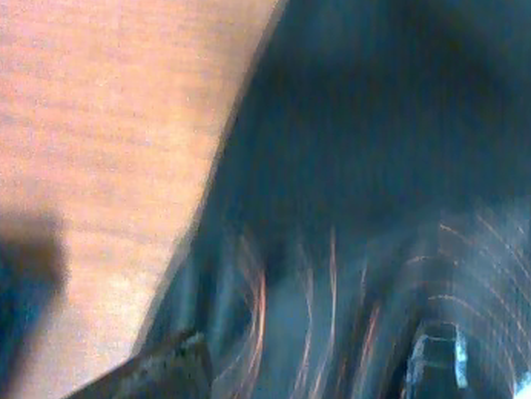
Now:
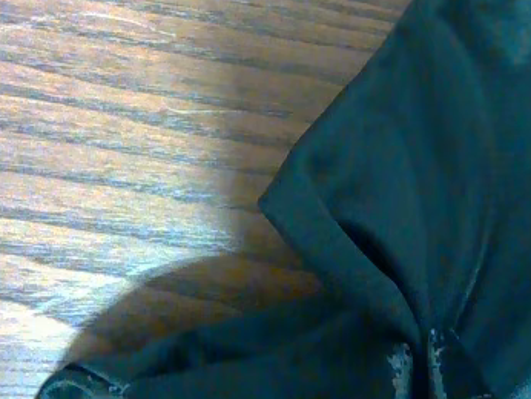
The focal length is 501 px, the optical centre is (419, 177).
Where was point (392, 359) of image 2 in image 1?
on the gripper
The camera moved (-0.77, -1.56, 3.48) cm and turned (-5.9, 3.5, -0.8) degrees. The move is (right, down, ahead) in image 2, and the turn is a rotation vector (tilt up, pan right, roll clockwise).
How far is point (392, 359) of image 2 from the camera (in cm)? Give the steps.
Same point in image 1: it moves with the camera, so can't triangulate
Depth ≈ 7.9 cm
